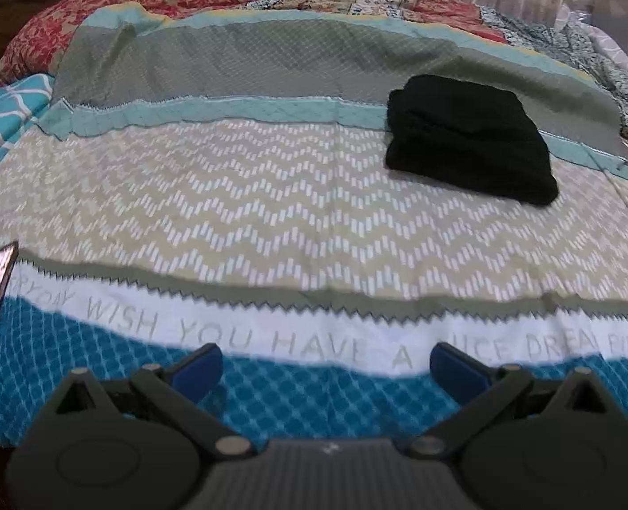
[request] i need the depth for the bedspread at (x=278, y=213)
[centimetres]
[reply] I'd say 29.4 cm.
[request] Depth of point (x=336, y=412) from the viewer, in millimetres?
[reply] Approximately 180 mm.
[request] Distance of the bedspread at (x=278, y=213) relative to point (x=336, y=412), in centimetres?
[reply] 17.8 cm or so.
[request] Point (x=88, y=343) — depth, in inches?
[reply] The depth is 7.5 in.
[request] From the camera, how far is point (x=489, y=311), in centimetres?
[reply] 22.3 cm, roughly.
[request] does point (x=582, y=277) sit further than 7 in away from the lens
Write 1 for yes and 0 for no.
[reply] 1
